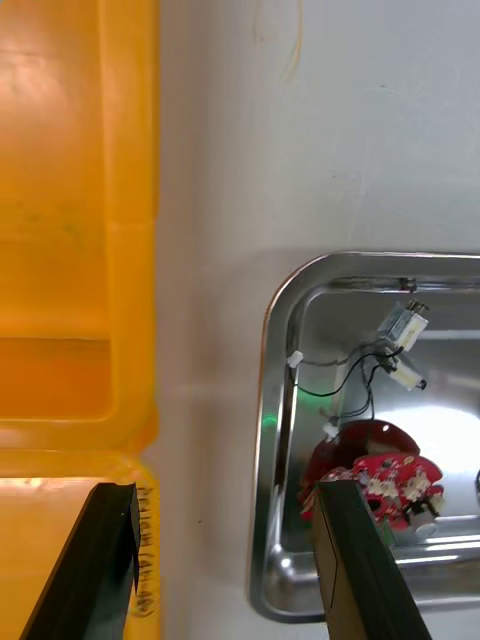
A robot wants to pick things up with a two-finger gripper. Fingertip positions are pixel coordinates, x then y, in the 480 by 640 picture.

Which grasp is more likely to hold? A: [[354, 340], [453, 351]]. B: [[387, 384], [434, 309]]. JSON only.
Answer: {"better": "B", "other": "slips"}

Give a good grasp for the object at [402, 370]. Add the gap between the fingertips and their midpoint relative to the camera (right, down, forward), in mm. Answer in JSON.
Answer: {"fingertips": [[373, 399], [441, 288]], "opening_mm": 76, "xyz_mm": [103, 21, 229]}

